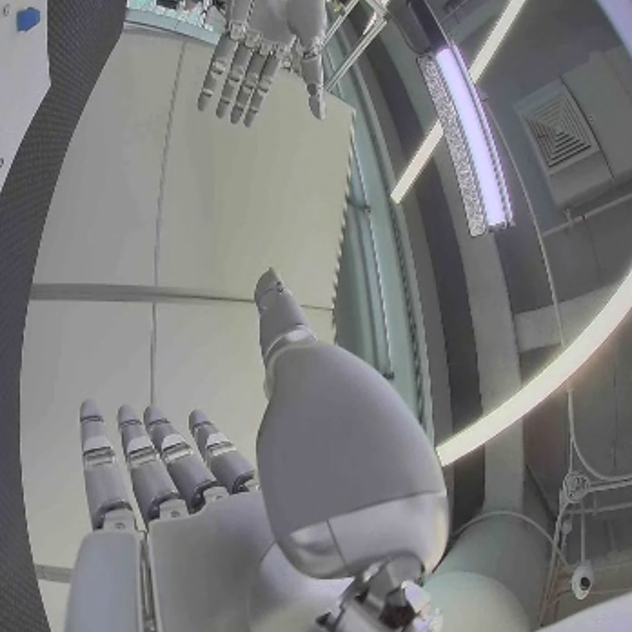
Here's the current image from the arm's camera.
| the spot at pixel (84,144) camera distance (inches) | 24.2 |
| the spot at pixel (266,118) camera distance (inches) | 40.4 |
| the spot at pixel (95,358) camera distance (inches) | 28.0 |
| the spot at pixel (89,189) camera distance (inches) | 26.2 |
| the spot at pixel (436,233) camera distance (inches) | 73.5 |
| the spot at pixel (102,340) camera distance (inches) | 29.1 |
